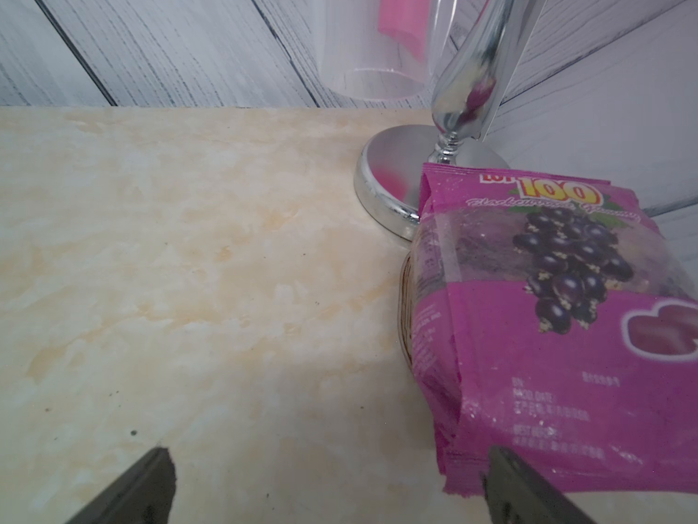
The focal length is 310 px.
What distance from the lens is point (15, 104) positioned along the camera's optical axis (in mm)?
314

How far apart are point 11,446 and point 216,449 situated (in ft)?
0.30

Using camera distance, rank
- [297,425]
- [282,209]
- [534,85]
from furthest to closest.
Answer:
[534,85] > [282,209] > [297,425]

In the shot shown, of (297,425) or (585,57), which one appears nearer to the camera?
(297,425)

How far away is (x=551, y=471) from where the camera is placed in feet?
0.38

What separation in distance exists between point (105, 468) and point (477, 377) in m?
0.16

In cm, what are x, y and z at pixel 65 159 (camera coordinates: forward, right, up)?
(24.7, -23.4, 7.9)

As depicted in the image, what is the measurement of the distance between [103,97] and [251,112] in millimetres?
170

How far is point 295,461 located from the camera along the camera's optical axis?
14.5cm

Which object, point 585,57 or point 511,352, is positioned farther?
point 585,57

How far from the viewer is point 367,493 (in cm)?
14.2

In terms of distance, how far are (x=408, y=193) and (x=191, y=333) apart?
0.18 meters

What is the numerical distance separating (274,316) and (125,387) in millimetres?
82

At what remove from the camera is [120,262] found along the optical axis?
197 millimetres

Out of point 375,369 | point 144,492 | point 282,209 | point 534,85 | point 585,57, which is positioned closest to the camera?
point 144,492

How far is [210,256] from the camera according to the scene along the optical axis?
0.21 meters

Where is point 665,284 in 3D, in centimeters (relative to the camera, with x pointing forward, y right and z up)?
(15.0, 14.4, -0.9)

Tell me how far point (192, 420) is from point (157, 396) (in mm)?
23

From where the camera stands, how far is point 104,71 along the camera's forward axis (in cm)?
31.7

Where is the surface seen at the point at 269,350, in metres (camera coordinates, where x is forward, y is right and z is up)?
(0.176, -0.045, -0.047)

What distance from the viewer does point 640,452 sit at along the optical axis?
0.11 meters

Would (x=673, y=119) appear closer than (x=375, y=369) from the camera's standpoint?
No

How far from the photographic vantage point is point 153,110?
300mm
